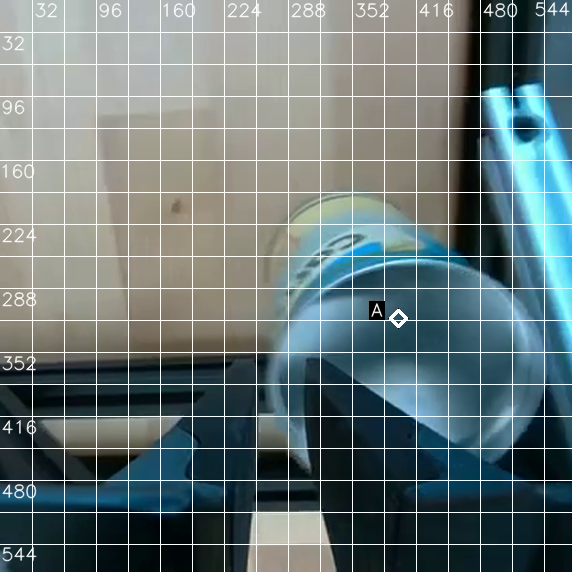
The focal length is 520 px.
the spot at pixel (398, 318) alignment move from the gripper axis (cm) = right by 3.0 / up by 0.8
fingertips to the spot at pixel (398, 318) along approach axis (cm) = 1.6
